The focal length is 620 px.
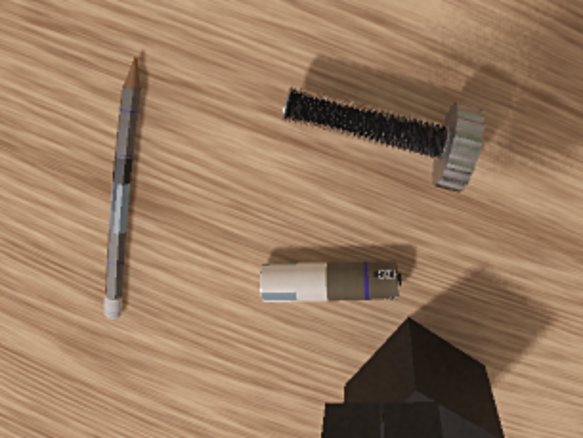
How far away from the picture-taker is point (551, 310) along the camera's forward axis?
0.763ft

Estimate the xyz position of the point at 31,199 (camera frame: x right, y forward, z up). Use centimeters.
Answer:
(-10.7, 24.2, 0.6)

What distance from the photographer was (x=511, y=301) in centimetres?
23.3

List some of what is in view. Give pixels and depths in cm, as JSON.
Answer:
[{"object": "battery", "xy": [329, 282], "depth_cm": 22.3}, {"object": "block", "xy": [432, 377], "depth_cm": 21.0}, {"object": "pencil", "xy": [121, 192], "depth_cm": 22.8}, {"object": "bolt", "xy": [415, 136], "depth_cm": 19.6}]

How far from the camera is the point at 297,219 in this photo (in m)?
0.230

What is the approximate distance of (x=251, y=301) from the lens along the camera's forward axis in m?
0.246

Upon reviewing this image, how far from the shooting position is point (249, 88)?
21.5 cm

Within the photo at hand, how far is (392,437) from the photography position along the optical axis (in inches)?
5.04

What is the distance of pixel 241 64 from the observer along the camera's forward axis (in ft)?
0.695

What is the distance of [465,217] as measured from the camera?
22.2 centimetres
